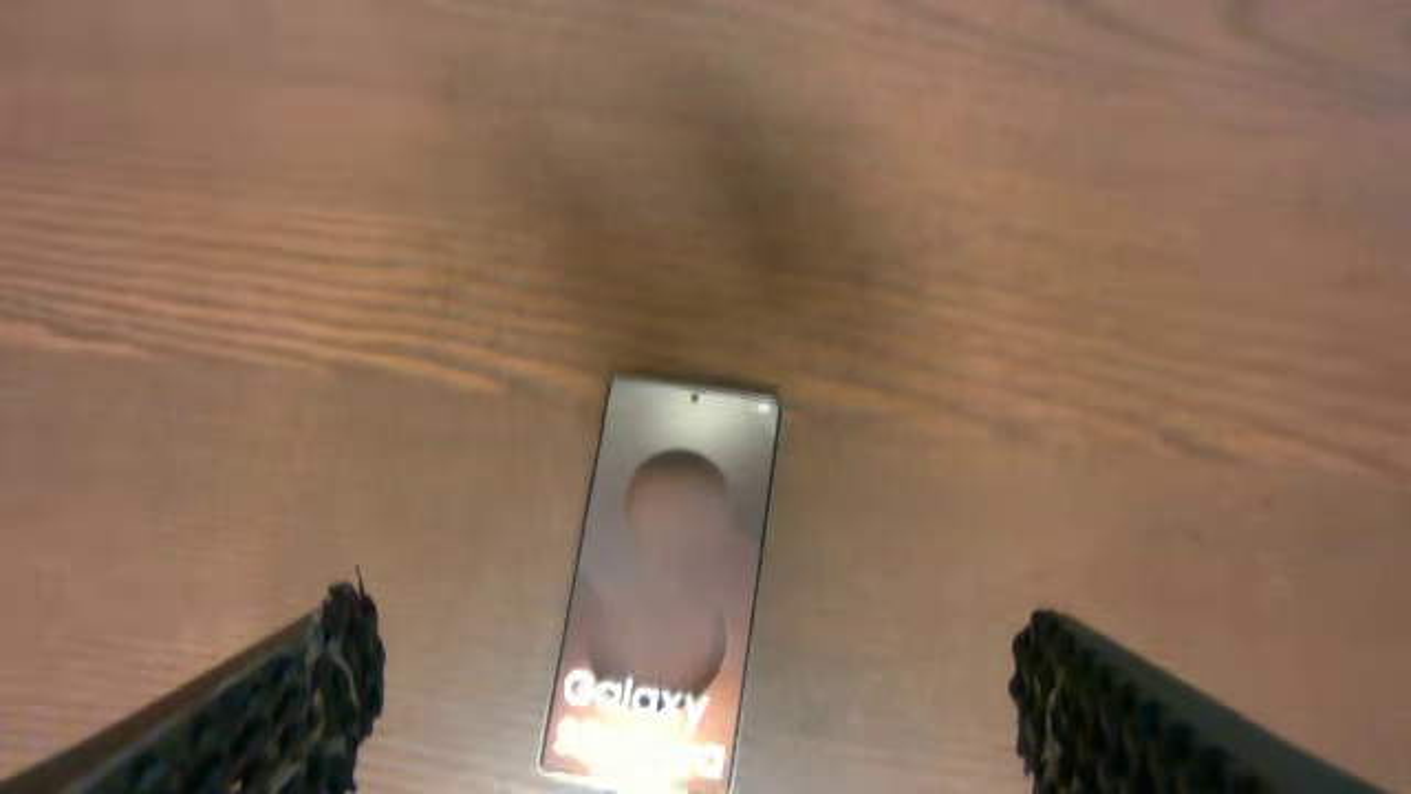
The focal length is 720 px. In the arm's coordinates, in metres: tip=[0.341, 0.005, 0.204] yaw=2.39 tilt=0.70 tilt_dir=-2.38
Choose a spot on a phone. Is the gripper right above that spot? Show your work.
Phone: pixel (677, 550)
Going straight down, the gripper lands at: (682, 602)
Offset right in the image ≈ -0.003 m
Offset up in the image ≈ 0.021 m
Image right, in the arm's axes = (cos(yaw), sin(yaw)) = (cos(2.39), sin(2.39)) = (-0.731, 0.683)
Image up, in the arm's axes = (-sin(yaw), cos(yaw)) = (-0.683, -0.731)
Move = offset right * image right + offset up * image up = -0.003 * (-0.731, 0.683) + 0.021 * (-0.683, -0.731) = (-0.012, -0.017) m
Target = tip + move = (0.341, 0.005) + (-0.012, -0.017) = (0.329, -0.012) m
Length of the move = sqrt((-0.012)^2 + (-0.017)^2) = 0.021 m
Lined up (within 0.02 m)? 0.021 >= 0.02, so no
